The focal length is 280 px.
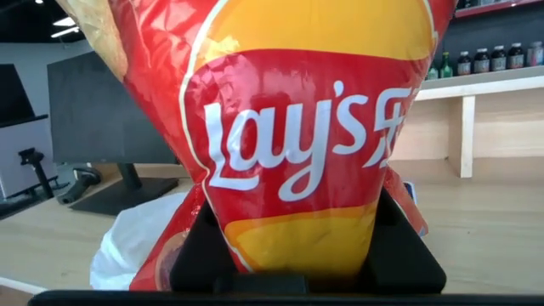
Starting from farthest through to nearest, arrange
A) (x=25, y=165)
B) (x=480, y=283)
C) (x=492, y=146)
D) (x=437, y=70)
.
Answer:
(x=437, y=70)
(x=25, y=165)
(x=492, y=146)
(x=480, y=283)

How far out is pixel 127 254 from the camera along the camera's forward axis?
0.364 m

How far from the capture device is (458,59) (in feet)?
5.094

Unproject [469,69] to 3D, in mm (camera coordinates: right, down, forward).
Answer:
(1111, -467, 1508)

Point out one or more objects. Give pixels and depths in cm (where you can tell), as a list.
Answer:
- shopping bag (127, 246): 36.9 cm
- chip bag (305, 127)

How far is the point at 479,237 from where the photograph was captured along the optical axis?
33.1cm

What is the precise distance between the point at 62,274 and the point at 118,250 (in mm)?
178

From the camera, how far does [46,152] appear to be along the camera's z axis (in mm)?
1045

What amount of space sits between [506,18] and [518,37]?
135 millimetres

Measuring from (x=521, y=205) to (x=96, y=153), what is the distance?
0.823 metres

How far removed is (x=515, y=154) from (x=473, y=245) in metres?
0.319

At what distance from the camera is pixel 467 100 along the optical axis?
0.469m

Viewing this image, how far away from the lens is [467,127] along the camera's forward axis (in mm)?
477

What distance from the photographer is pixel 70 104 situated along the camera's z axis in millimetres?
732

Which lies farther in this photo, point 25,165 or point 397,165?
point 25,165

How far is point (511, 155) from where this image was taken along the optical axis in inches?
20.54

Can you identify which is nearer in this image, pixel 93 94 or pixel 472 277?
pixel 472 277

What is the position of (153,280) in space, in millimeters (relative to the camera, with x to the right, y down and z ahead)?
(-35, 39, 84)
